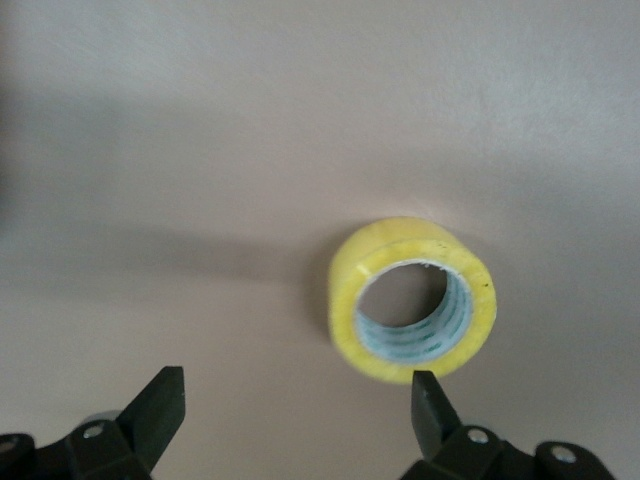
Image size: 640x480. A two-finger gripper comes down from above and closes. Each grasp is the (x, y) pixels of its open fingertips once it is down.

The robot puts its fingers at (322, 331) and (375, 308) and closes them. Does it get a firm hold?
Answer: Yes

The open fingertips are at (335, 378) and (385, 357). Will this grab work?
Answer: No

